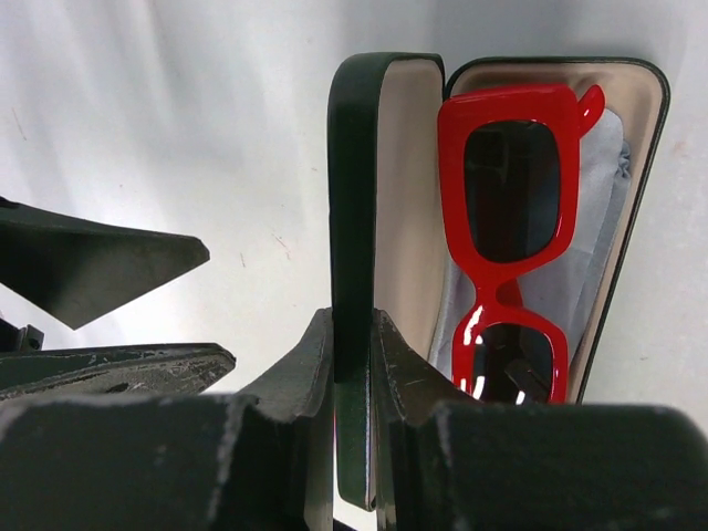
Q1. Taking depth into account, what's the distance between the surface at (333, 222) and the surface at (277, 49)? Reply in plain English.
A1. About 13.2 cm.

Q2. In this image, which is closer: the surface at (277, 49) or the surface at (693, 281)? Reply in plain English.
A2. That's the surface at (693, 281).

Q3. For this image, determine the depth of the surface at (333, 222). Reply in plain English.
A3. Its depth is about 11.7 cm.

